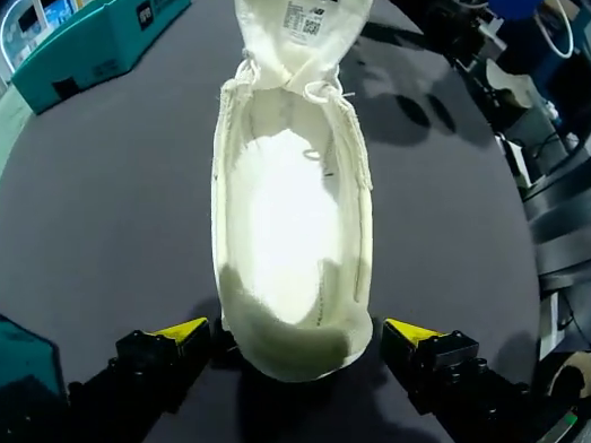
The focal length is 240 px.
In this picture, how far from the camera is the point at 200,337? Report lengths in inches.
3.4 inches
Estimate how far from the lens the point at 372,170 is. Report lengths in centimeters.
22.4 centimeters
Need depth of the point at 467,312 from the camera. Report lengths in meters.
0.180 meters
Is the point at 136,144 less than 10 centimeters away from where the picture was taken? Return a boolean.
False
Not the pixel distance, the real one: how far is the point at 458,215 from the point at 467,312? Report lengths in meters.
0.104 meters
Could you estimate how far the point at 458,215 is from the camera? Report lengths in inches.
8.5 inches
